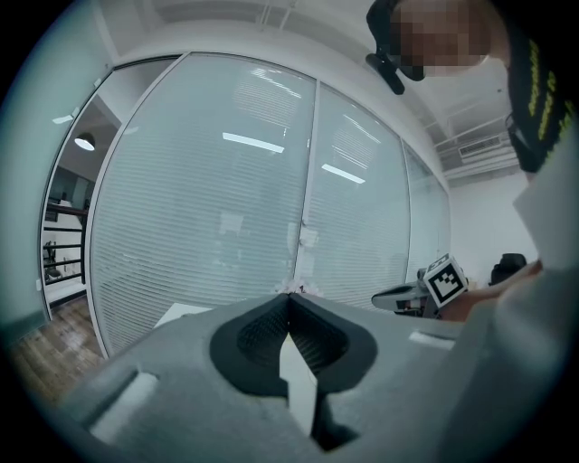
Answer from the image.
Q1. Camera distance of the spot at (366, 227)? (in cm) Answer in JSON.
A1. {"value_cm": 81.5}

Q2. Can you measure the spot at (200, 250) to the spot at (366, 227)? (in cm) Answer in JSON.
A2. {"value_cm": 93.0}

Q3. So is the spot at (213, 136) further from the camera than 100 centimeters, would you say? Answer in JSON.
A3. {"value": false}

